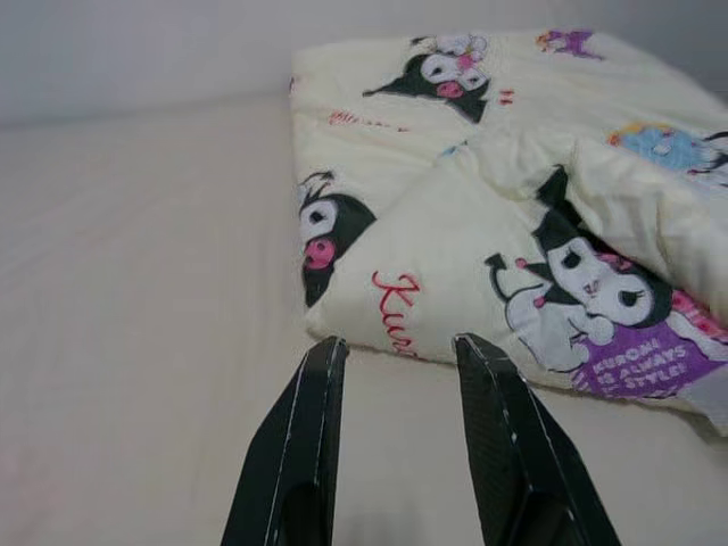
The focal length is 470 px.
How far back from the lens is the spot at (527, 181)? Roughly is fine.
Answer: ~52 cm.
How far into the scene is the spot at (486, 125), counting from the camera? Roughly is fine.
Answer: ~73 cm.
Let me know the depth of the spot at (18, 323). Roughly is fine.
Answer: ~58 cm.
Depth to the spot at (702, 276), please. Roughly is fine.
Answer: ~41 cm.
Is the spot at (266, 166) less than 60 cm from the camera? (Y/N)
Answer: N.
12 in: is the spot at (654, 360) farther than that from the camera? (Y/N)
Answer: Y.
